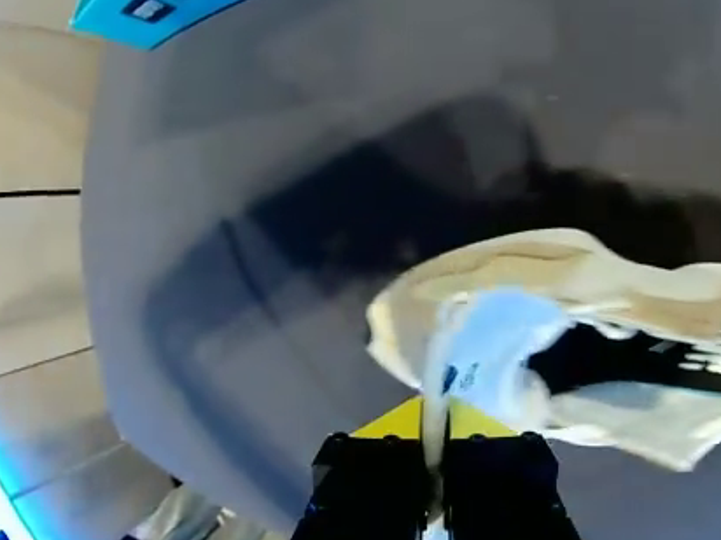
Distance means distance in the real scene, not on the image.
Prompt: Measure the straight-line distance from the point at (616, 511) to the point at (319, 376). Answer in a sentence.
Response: It's about 0.289 meters.

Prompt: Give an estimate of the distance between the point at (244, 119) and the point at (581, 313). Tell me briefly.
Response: Straight line: 0.315 meters.

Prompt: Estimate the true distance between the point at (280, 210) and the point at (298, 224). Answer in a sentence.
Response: I get 0.022 meters.

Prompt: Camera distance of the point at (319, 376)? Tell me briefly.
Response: About 0.312 meters.

